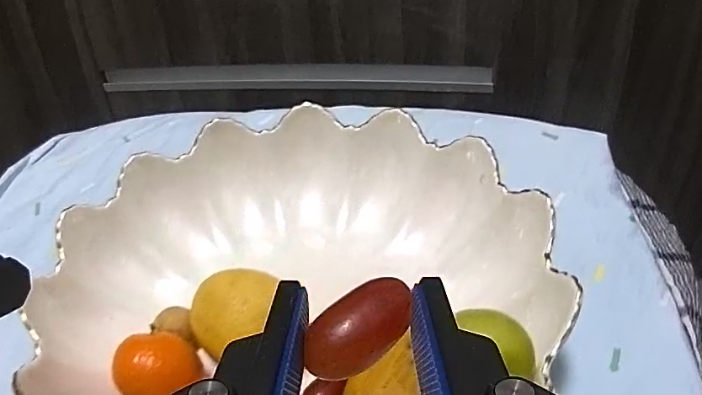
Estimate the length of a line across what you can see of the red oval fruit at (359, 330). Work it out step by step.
True span ≈ 1.6 cm
Edge pixels: (335, 301), (380, 356)
Span in pixels = √((380 − 335)² + (356 − 301)²) = 71 px
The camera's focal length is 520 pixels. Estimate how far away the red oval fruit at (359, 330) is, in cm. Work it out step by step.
Distance = focal length × true span ÷ span in pixels = 520 × 1.6 ÷ 71 = 11.7 cm
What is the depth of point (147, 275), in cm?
29.9
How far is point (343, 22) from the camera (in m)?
0.632
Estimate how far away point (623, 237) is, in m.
0.306
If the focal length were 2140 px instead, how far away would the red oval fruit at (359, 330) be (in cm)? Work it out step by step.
Distance = focal length × true span ÷ span in pixels = 2140 × 1.6 ÷ 71 = 48.2 cm
